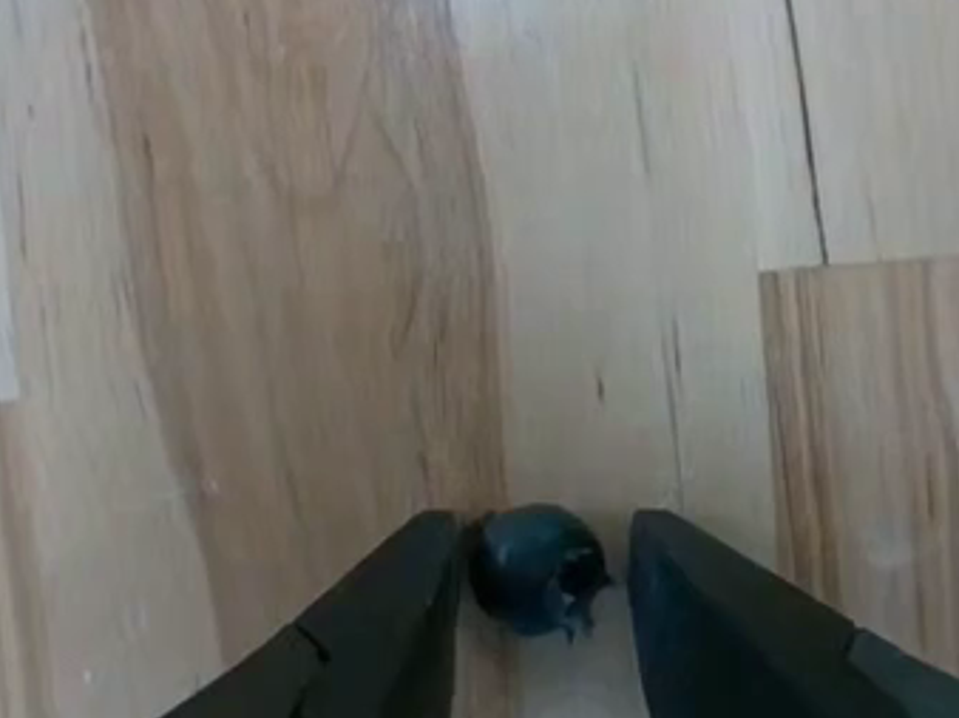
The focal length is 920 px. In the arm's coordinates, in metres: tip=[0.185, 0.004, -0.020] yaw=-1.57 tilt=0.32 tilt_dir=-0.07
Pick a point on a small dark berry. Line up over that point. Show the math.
Small dark berry: at (537, 574)
Where the gripper would land: (560, 558)
Offset right in the image ≈ -0.004 m
Offset up in the image ≈ -0.001 m
Image right, in the arm's axes = (cos(yaw), sin(yaw)) = (cos(-1.57), sin(-1.57)) = (0.001, -1.000)
Image up, in the arm's axes = (-sin(yaw), cos(yaw)) = (1.000, 0.001)
Move = offset right × image right + offset up × image up = -0.004 × (0.001, -1.000) + (-0.001) × (1.000, 0.001) = (-0.001, 0.004) m
Target = tip + move = (0.185, 0.004) + (-0.001, 0.004) = (0.184, 0.008) m
Length of the move = √((-0.001)² + 0.004²) = 0.004 m
Lined up already (within 0.02 m)? 0.004 < 0.02, so yes
